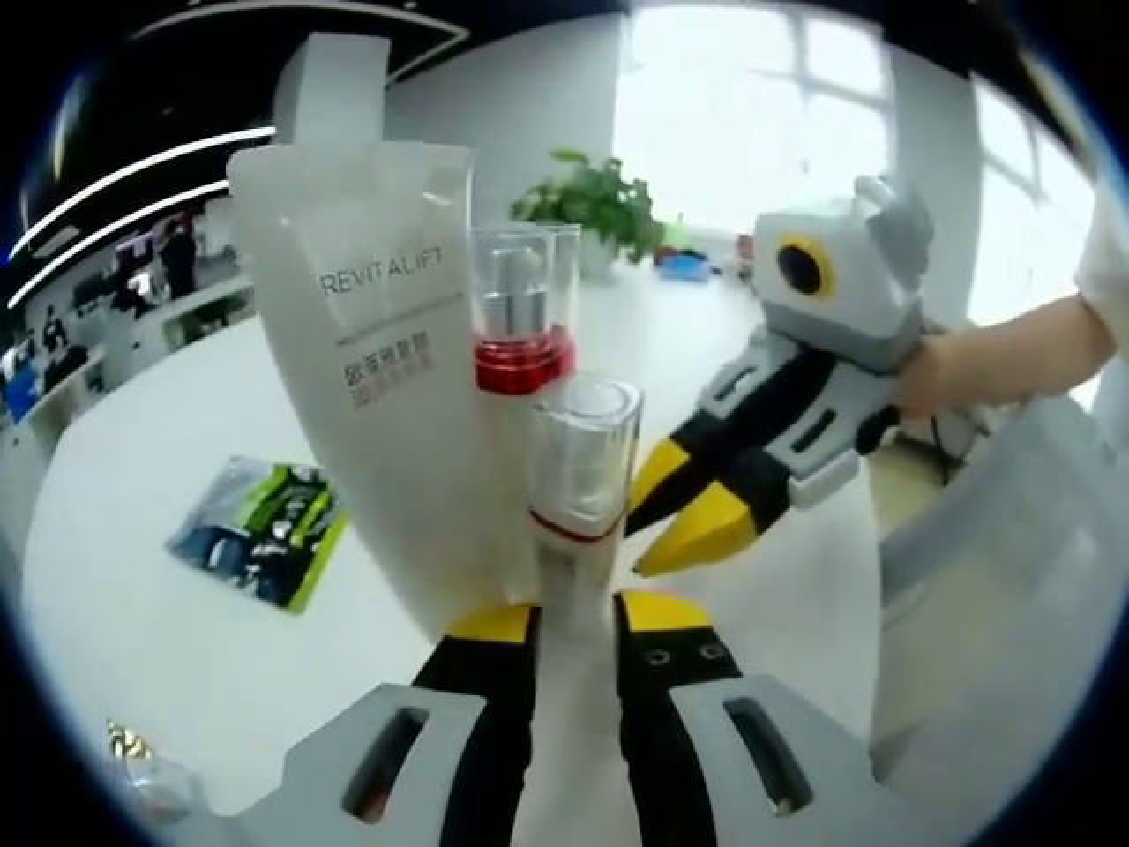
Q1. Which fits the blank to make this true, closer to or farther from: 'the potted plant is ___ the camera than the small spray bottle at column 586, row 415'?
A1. farther from

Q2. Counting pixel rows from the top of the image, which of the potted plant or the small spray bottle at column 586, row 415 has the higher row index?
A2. the small spray bottle

